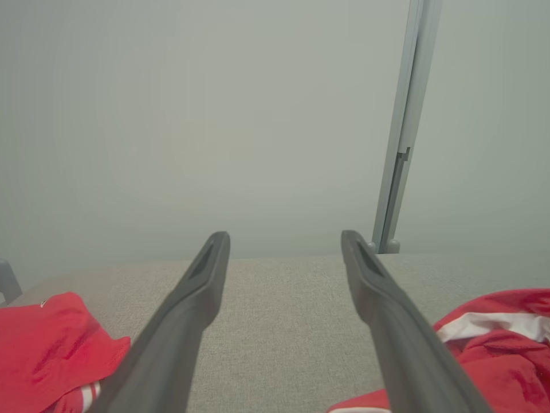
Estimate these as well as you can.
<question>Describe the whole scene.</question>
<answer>Two grey gripper fingers reach over a light grey surface in front of a pale, plain backdrop. Red fabric with some white parts lies at the lower left and lower right. A grey vertical post stands at the back, right of centre.</answer>
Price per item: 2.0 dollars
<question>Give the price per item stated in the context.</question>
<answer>The price per item is 2.0 dollars.</answer>
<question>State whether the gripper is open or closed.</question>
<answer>It is open.</answer>
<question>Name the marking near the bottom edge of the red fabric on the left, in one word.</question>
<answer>Stripes</answer>
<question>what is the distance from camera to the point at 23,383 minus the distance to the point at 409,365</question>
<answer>16.1 centimetres</answer>
